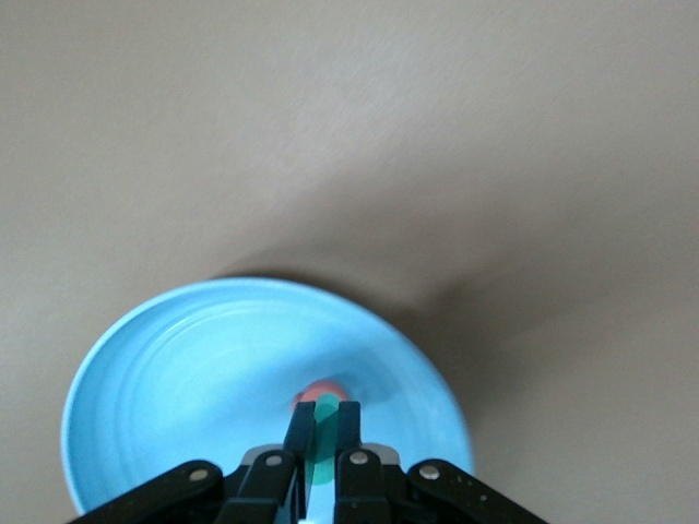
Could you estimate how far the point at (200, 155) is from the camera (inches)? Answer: Estimated at 8 inches.
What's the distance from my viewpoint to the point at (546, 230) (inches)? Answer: It's roughly 7 inches from the lens.
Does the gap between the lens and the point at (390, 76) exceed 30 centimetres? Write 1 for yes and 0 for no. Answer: 0
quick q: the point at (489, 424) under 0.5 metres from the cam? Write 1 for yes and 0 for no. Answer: 1
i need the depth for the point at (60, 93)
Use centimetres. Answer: That's 19 centimetres.
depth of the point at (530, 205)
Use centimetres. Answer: About 19 centimetres from the camera.
